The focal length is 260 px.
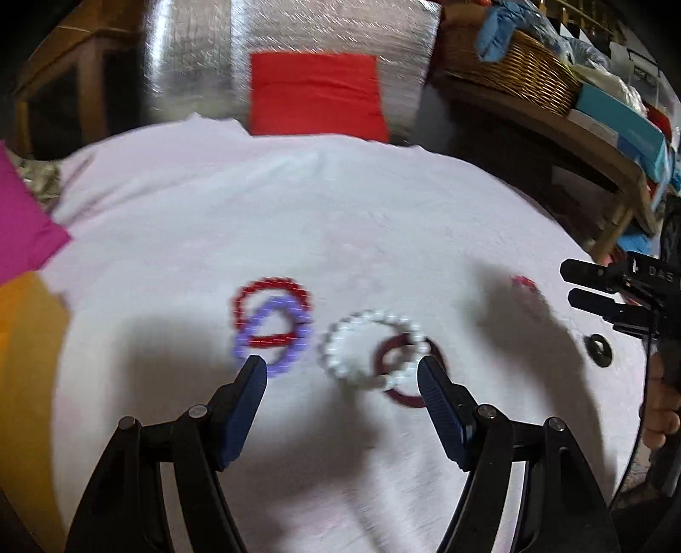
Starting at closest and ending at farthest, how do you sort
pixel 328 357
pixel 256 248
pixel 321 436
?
pixel 321 436 → pixel 328 357 → pixel 256 248

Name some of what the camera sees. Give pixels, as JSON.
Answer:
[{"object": "dark ring", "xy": [407, 370]}, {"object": "white bracelet", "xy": [371, 350]}]

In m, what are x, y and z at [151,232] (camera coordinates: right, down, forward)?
(-0.217, -0.069, 0.239)

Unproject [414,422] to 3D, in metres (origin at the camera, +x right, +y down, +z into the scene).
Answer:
(0.045, 0.079, 0.140)

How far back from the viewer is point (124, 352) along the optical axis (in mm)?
142

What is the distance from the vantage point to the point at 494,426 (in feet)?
0.205

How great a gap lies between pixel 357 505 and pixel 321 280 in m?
0.166

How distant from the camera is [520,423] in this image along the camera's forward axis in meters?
0.066

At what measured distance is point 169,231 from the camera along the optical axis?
0.791 ft

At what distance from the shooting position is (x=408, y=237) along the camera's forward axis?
0.877ft

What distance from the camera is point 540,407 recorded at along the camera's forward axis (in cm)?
14.5

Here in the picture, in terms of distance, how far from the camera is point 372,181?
0.367 metres

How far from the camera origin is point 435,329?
18.9cm

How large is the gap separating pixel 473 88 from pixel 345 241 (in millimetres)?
770

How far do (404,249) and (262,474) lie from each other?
0.226m

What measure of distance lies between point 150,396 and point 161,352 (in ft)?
0.114

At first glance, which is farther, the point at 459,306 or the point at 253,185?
the point at 253,185

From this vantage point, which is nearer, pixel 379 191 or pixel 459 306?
pixel 459 306
